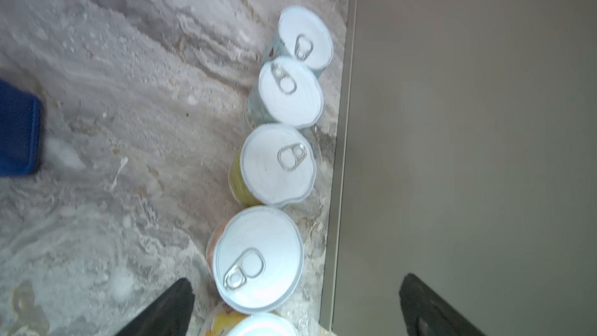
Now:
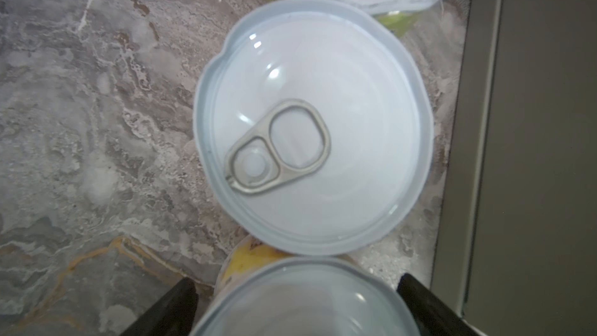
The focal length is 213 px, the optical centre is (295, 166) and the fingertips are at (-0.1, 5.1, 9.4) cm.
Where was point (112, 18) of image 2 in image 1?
[134, 179]
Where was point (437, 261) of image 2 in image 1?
[322, 301]
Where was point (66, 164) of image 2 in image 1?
[98, 277]
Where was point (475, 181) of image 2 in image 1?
[335, 259]
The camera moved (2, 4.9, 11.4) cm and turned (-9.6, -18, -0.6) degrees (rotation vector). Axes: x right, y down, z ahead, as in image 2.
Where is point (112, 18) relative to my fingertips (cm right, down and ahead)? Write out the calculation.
Same point in image 1: (134, 179)
Lens distortion: small, but non-square pixels can throw off triangulation
Depth by eye: about 11.6 cm
Right of the camera: about -10.0 cm
Down from the camera: about -7.6 cm
From the fingertips = (right, down, depth) - fingertips = (-10.0, -7.6, 11.6) - (-0.1, 5.1, 9.4) = (-9.9, -12.7, 2.2) cm
Between the fingers? no
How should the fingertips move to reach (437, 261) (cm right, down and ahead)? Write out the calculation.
Same point in image 1: (322, 301)
Lens distortion: small
Corrected for the turn = (322, 301) rotated by (9.6, 18, 0.6) degrees = (388, 265)
Shift in x = 388 - 437 = -49 px
Pixels from centre = 388 - 295 = 93 px
Depth = (focal length * move right - pixels from centre * move ahead) / shift = (213 * 2 - 93 * 11.4) / (-49) = (426 - 1060.2) / (-49) = -634.2 / (-49) = 12.9 cm
Right of the camera: about 8.6 cm
Down from the camera: about 5.3 cm
From the fingertips = (right, down, depth) - fingertips = (8.6, 5.3, 12.9) - (-0.1, 5.1, 9.4) = (8.7, 0.2, 3.5) cm
Between the fingers? no
